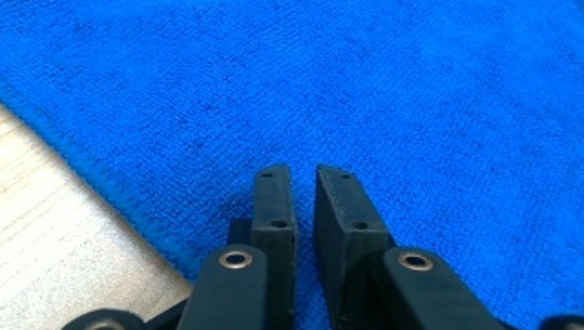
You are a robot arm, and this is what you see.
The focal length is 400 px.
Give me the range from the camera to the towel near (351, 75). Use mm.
About 178 mm
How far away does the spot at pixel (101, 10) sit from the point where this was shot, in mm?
About 149 mm
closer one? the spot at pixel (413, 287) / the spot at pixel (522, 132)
The spot at pixel (413, 287)
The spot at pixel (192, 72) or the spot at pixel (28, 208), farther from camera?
The spot at pixel (192, 72)
